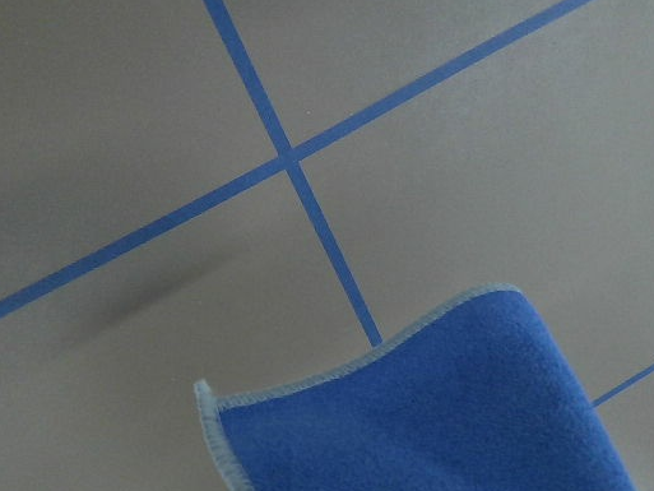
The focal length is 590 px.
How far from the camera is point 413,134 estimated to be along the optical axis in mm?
423

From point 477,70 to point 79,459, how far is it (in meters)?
0.401

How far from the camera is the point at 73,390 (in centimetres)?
41.1

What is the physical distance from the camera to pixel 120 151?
36.3 cm

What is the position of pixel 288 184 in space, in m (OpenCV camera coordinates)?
(-0.026, -0.042, 0.406)

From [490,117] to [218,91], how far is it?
0.199 metres

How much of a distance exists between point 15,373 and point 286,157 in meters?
0.228

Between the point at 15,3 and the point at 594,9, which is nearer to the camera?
the point at 15,3

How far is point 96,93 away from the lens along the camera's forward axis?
347 mm

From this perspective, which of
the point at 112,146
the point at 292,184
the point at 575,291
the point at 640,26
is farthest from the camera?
the point at 575,291

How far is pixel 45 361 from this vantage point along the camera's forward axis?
0.397 m

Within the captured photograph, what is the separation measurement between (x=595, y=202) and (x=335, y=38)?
0.273 meters

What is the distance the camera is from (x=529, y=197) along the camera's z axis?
0.478 meters

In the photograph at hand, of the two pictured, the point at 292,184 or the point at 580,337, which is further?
the point at 580,337

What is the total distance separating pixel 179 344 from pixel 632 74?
0.405m

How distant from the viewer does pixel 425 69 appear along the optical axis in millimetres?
407

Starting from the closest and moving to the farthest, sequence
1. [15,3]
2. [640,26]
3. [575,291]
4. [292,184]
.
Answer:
[15,3] → [292,184] → [640,26] → [575,291]

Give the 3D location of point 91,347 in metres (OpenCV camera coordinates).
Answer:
(-0.159, 0.069, 0.404)

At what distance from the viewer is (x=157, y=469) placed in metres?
0.459

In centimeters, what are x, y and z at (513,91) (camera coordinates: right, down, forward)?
(13.7, -11.3, 43.5)

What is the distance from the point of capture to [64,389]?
409mm

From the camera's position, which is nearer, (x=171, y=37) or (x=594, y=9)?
(x=171, y=37)

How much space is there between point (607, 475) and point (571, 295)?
308 mm
